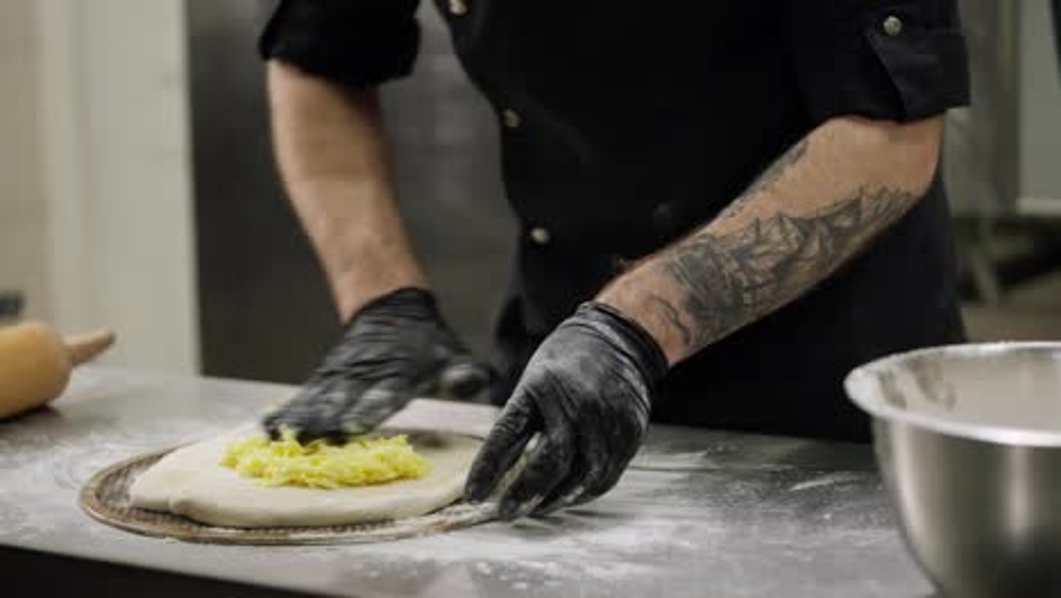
Pixel (545, 311) appears at a camera distance of 2.33 m.
The z-distance from the camera to the black latex glove at (382, 370) is 2.12 m.
The z-distance from the camera to the shredded cheese at (325, 460) is 1.99 m.
Seen from the camera, the flattened dough at (298, 503) lies at a depth of 1.92 m.
Going straight from the shredded cheese at (325, 460) to pixel (506, 483) covers 0.16 m.
Along the camera's viewing axis, pixel (116, 513) is 1.94 m out.
